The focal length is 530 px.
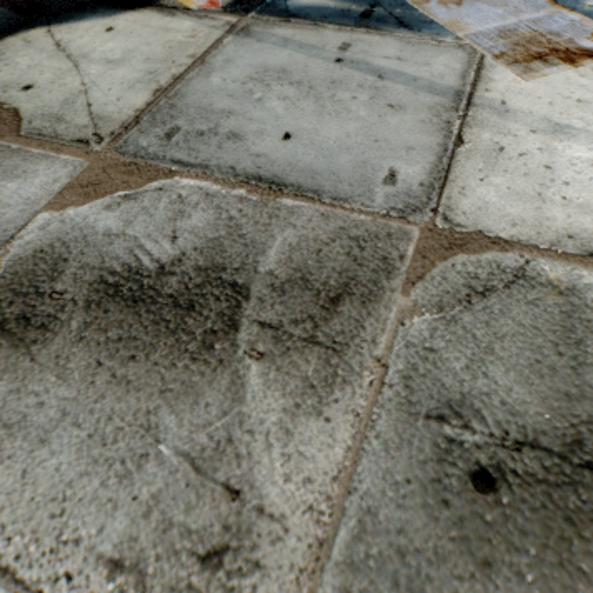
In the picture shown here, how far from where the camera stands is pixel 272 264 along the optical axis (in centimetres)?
251

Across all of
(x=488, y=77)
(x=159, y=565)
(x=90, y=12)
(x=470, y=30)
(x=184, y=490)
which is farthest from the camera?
(x=90, y=12)

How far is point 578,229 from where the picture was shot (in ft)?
8.40

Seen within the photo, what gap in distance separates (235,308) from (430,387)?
88 centimetres

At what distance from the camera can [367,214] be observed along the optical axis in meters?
2.70

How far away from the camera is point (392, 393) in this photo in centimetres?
207

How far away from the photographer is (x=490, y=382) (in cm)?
208

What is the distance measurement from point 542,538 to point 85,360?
1.77 metres

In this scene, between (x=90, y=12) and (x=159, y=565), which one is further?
(x=90, y=12)

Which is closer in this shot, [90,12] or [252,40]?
[252,40]

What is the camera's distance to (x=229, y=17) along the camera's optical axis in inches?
170

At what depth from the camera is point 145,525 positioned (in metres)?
1.82

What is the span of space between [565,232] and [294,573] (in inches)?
76.0

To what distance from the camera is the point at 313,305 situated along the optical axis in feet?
7.71

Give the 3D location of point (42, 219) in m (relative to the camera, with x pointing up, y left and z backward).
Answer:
(0.42, 1.34, -2.79)

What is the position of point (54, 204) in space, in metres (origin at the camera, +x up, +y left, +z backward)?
(0.51, 1.32, -2.87)

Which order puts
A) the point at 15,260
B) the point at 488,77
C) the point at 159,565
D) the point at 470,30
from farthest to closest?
the point at 470,30, the point at 488,77, the point at 15,260, the point at 159,565

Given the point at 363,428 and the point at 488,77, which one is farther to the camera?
the point at 488,77

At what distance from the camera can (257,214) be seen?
2.74 meters

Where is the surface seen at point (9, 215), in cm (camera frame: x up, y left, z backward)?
(44, 154, -282)

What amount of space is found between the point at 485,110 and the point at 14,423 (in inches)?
119

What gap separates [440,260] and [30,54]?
364 cm

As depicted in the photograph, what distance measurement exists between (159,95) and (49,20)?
1833mm
